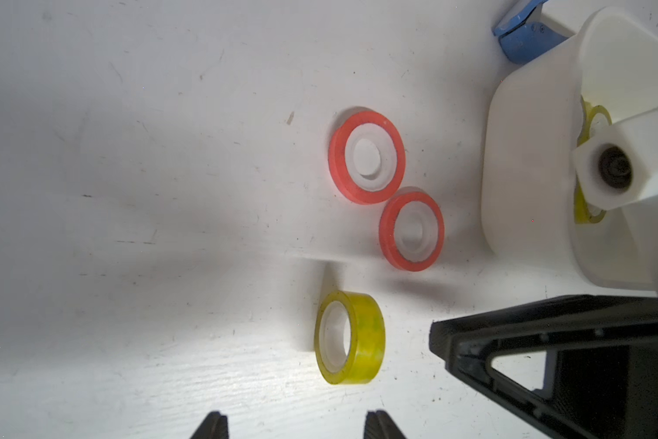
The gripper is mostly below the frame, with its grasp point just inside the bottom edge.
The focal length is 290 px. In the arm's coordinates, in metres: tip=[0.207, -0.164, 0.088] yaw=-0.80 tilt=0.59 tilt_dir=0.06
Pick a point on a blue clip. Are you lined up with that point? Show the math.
Blue clip: at (528, 39)
Spot straight below the gripper: (245, 348)
Offset right in the picture ≈ 0.213 m
Offset up in the picture ≈ 0.200 m
Picture right, in the arm's axes = (cos(yaw), sin(yaw)) = (cos(-0.80), sin(-0.80)) = (0.697, -0.717)
Picture up, in the arm's axes = (-sin(yaw), cos(yaw)) = (0.717, 0.697)
Move = offset right × picture right + offset up × picture up = 0.213 × (0.697, -0.717) + 0.200 × (0.717, 0.697) = (0.292, -0.013) m
New position = tip + move = (0.207, -0.164) + (0.292, -0.013) = (0.499, -0.177) m
Length of the move = √(0.292² + (-0.013)²) = 0.292 m
Lined up (within 0.02 m)? 0.292 ≥ 0.02, so no
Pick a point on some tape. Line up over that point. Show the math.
Tape: at (351, 311)
Spot straight below the gripper: (245, 348)
Offset right in the picture ≈ 0.048 m
Offset up in the picture ≈ 0.021 m
Picture right, in the arm's axes = (cos(yaw), sin(yaw)) = (cos(-0.80), sin(-0.80)) = (0.697, -0.717)
Picture up, in the arm's axes = (-sin(yaw), cos(yaw)) = (0.717, 0.697)
Move = offset right × picture right + offset up × picture up = 0.048 × (0.697, -0.717) + 0.021 × (0.717, 0.697) = (0.049, -0.020) m
New position = tip + move = (0.207, -0.164) + (0.049, -0.020) = (0.256, -0.184) m
Length of the move = √(0.049² + (-0.020)²) = 0.053 m
Lined up before the move (within 0.02 m)? 0.053 ≥ 0.02, so no
